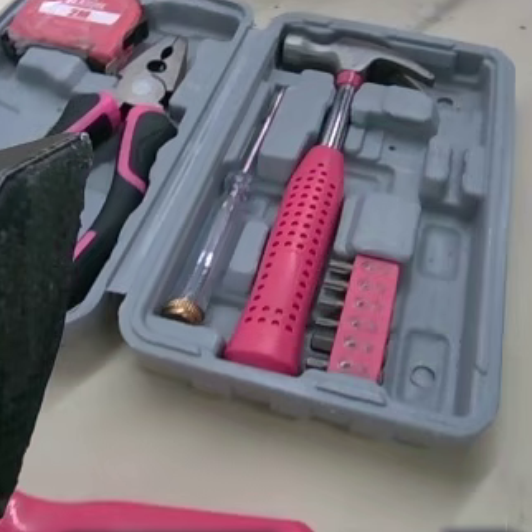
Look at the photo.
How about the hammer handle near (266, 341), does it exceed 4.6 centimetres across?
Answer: No.
